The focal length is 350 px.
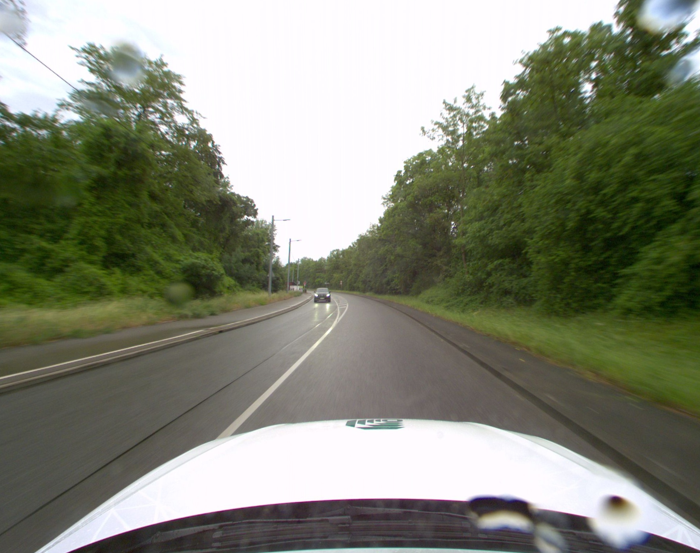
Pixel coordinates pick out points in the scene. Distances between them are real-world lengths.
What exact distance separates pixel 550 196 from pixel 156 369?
501 inches

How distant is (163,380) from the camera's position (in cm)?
600

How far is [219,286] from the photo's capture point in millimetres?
23594

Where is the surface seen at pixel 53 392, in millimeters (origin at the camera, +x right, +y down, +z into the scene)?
(-4364, 1709, 5386)

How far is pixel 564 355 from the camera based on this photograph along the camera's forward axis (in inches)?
245

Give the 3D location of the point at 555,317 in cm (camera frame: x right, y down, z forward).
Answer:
(744, 145, 1209)

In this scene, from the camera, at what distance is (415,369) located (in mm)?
6449

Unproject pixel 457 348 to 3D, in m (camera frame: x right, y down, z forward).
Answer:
(2.67, 1.76, 8.40)

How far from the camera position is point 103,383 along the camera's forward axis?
233 inches

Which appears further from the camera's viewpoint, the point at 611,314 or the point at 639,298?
the point at 611,314

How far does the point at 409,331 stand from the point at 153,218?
2120 centimetres

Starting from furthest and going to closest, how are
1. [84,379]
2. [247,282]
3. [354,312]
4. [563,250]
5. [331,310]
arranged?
[247,282]
[331,310]
[354,312]
[563,250]
[84,379]

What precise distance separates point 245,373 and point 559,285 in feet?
38.0

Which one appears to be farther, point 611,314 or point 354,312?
point 354,312

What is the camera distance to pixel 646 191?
8.77 meters

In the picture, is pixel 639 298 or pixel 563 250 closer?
pixel 639 298

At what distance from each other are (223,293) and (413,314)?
45.9 ft

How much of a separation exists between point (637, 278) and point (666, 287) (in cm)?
152

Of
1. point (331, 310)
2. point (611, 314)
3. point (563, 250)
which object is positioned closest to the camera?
point (611, 314)

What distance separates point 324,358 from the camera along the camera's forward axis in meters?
7.70

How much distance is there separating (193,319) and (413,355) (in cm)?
1166

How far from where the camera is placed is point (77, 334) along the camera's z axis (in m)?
10.1

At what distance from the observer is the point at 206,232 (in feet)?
124
